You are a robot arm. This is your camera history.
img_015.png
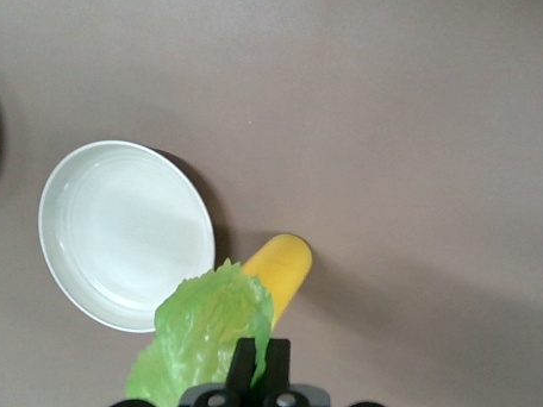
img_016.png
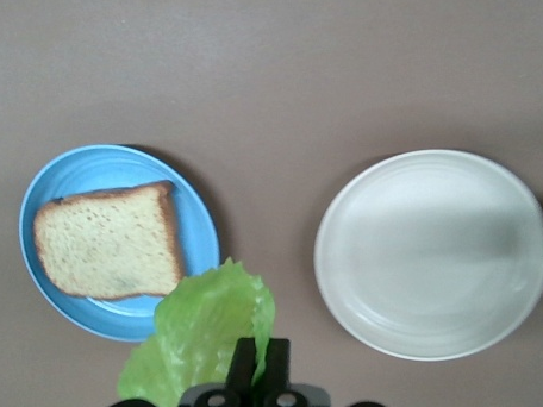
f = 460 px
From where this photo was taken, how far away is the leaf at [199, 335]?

152 millimetres

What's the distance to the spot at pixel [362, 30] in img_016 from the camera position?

379 millimetres

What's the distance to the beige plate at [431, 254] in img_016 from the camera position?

415 millimetres

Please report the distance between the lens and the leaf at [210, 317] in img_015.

159 millimetres

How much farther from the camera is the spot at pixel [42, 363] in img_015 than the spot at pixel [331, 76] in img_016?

176 millimetres

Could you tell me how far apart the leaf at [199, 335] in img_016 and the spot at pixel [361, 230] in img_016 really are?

286 millimetres

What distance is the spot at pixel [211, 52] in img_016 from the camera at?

406 millimetres

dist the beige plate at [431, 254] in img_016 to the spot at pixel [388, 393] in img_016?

160 millimetres

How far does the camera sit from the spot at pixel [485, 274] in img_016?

411 millimetres

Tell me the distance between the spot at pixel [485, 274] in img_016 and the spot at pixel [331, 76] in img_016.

226 millimetres

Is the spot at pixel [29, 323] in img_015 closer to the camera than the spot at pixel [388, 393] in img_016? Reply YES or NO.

NO

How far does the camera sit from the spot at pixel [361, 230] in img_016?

417 millimetres

